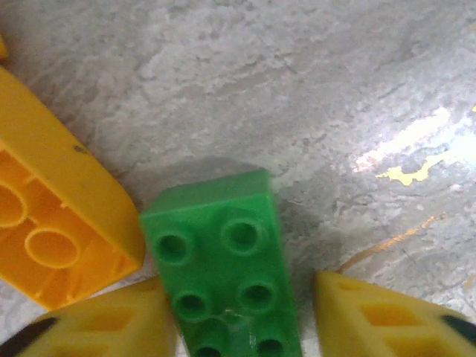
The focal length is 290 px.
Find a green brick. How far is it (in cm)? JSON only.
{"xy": [212, 230], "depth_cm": 6.8}
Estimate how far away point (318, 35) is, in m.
0.07
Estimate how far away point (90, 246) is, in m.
0.07
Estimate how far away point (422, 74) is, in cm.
7.3
